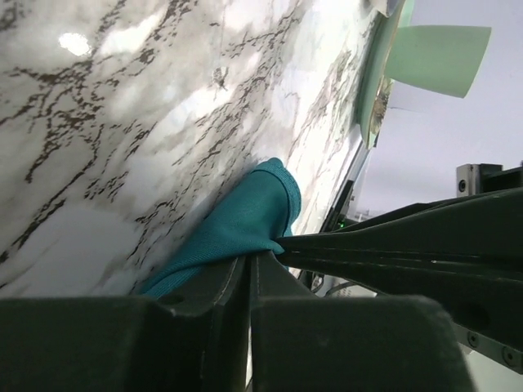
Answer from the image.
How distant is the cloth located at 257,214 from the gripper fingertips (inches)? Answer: about 0.9 inches
